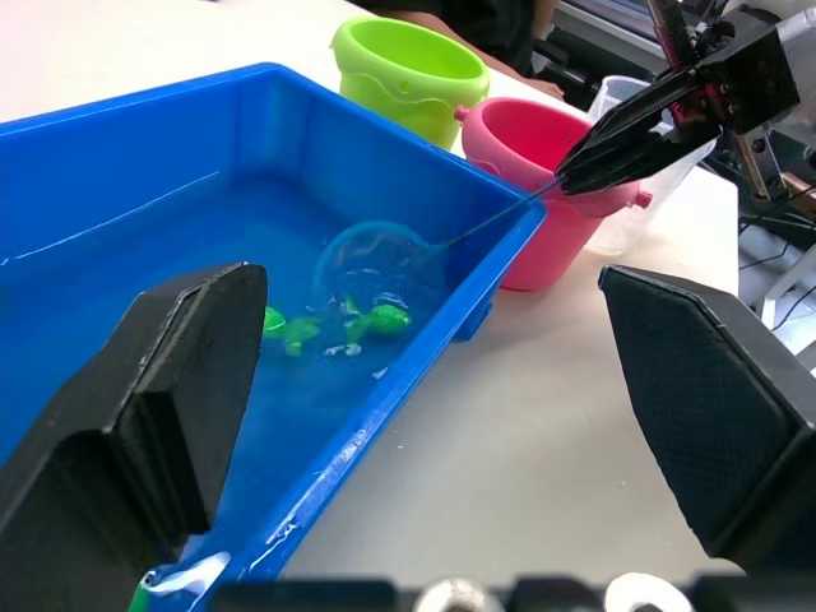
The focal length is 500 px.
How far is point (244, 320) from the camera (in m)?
0.09
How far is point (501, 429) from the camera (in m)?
0.26
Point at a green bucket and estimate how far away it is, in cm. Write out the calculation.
Location: (406, 70)
Opposite edges: (336, 36), (471, 106)
Size in the image = √((471 - 336)² + (106 - 36)²) = 152 px
Real size ≈ 9.5 cm
Distance from the camera = focal length · real size / size in the image = 500 · 9.5 / 152 = 31.2 cm
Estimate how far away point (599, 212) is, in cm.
27.1
